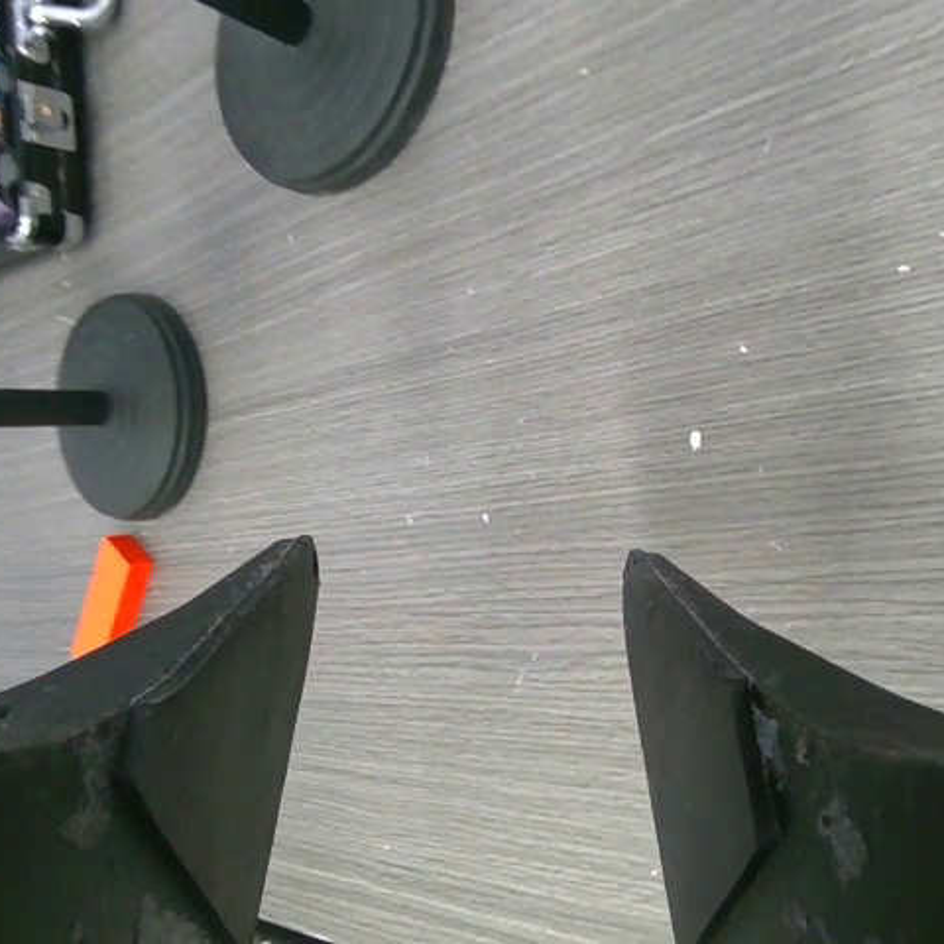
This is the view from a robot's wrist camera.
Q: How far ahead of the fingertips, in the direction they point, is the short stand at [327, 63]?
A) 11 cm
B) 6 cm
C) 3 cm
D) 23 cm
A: D) 23 cm
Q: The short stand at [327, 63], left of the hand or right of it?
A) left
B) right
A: A) left
